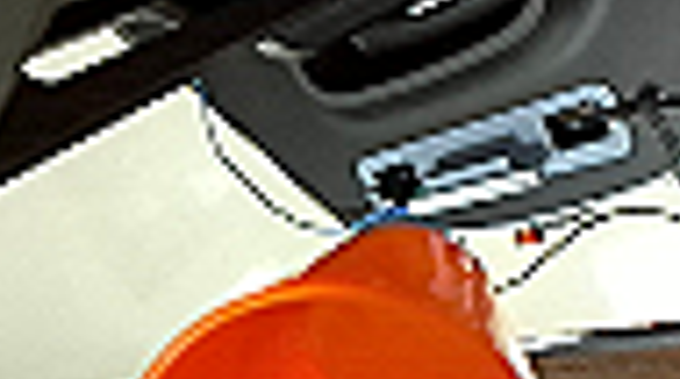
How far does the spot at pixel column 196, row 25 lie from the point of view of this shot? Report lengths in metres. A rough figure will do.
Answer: 0.25 metres.
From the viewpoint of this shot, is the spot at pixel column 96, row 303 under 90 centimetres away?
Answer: No.
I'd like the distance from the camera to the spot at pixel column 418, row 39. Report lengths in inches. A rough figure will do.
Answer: 20 inches, roughly.
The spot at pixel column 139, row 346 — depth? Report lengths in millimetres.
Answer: I'd estimate 1690 millimetres.
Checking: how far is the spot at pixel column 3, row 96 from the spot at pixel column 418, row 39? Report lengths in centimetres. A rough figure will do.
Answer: About 37 centimetres, straight-line.
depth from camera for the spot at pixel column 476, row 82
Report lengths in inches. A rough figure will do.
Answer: About 17 inches from the camera.
